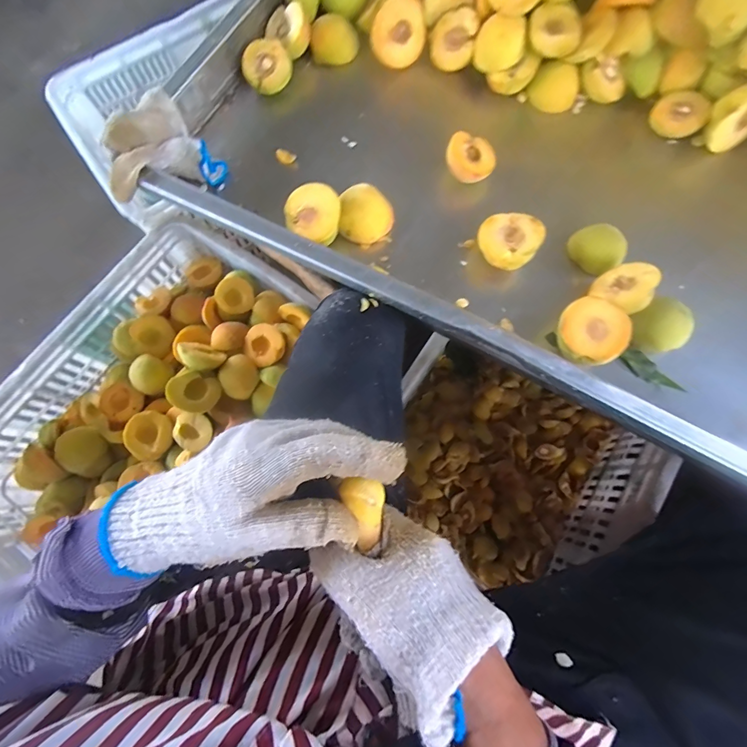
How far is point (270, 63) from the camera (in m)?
0.474
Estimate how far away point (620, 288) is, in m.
0.378
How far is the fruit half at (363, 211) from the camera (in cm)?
42.9
